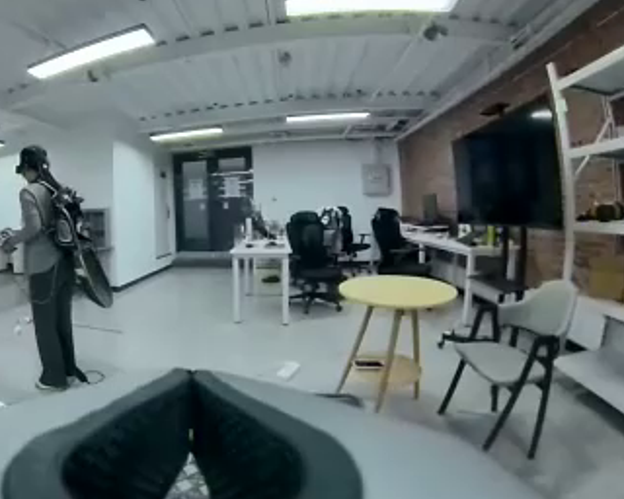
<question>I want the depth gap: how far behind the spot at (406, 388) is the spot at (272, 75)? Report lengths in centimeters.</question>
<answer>My estimate is 152 centimeters.</answer>
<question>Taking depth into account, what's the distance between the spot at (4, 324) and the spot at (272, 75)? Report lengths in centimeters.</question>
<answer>About 443 centimeters, straight-line.</answer>
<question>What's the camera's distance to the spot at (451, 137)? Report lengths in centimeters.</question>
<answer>423 centimeters or so.</answer>
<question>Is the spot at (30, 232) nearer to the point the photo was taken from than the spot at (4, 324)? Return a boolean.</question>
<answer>True</answer>
